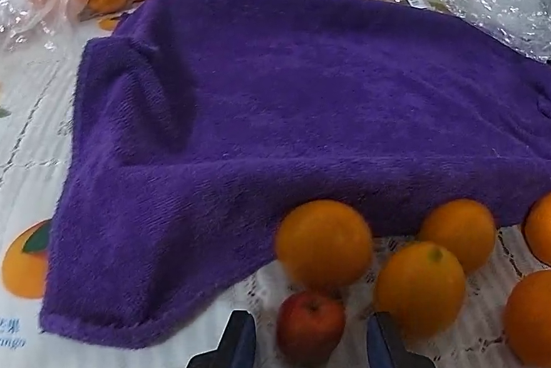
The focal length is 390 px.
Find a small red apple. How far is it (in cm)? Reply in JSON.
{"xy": [311, 326], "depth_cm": 11.3}
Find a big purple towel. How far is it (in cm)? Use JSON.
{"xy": [317, 141], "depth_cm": 19.1}
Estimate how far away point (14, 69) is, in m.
0.204
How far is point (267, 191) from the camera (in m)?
0.127
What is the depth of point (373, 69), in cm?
25.6
